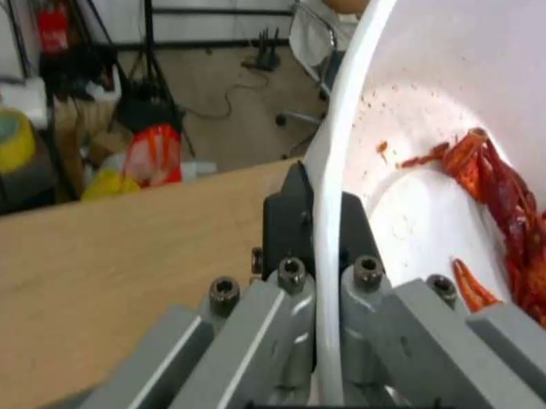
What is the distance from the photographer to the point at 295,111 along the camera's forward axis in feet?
8.064

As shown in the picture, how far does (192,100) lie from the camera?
238.2cm

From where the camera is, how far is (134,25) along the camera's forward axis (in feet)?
8.767

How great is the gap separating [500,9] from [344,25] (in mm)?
1664

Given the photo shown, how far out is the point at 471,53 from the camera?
0.189 meters

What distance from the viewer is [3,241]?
49.6 centimetres

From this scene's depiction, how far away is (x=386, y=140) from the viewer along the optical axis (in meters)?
0.191

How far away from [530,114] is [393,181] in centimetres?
9.1

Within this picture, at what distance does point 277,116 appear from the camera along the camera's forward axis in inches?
94.68

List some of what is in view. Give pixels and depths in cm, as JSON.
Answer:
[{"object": "shells", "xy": [525, 243], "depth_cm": 18.6}]

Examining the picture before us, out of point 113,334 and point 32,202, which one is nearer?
point 113,334

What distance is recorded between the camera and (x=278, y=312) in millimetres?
85

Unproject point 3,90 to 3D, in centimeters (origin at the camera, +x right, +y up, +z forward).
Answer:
(-73.4, 23.3, 91.0)

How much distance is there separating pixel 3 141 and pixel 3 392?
0.514 m

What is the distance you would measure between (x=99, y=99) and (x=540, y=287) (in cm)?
193.9

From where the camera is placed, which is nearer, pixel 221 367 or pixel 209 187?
pixel 221 367

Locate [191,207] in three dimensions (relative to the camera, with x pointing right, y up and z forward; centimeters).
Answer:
(-14.5, -0.3, 60.8)

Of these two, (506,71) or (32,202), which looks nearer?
(506,71)
